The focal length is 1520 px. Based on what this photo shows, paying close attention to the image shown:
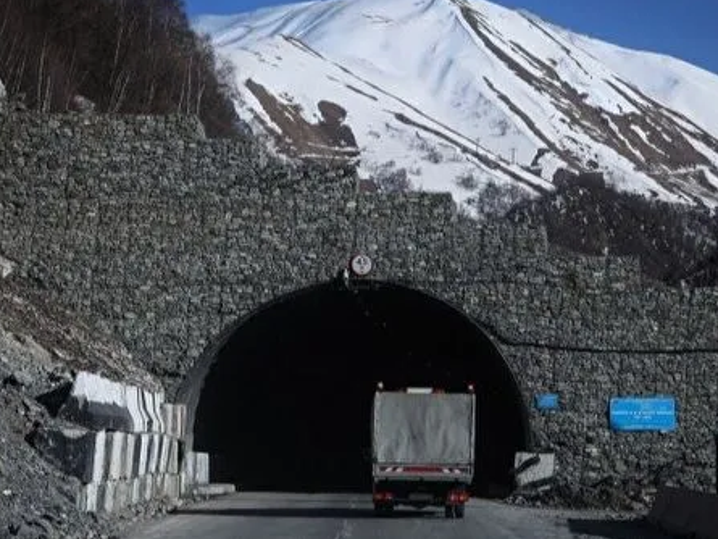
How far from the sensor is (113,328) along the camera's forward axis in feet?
130

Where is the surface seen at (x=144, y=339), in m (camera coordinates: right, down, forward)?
(-5.60, 1.83, 39.65)

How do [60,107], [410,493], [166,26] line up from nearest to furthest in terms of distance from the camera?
[410,493] < [60,107] < [166,26]

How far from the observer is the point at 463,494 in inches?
1232

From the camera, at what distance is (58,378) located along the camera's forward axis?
29379mm

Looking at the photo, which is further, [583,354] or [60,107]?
[60,107]

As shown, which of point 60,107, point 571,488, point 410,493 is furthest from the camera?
point 60,107

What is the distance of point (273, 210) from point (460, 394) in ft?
31.5

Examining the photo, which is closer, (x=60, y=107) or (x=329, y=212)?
(x=329, y=212)

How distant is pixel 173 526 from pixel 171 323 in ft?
45.3

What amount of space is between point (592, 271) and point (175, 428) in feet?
40.0

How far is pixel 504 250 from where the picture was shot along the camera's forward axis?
40.1 m

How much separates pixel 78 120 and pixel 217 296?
585 centimetres

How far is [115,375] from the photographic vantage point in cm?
3598

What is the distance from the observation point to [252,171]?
40027 mm

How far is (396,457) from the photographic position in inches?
1250

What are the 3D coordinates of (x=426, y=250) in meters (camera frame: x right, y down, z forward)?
(1.78, -0.49, 39.87)

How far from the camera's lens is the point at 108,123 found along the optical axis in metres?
39.9

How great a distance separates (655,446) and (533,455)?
129 inches

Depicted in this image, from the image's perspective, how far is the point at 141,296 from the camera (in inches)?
1570

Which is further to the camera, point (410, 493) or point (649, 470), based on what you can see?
point (649, 470)

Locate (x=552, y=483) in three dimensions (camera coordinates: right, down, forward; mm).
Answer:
(5070, 5598, 39645)

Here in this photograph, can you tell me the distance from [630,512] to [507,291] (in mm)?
6762
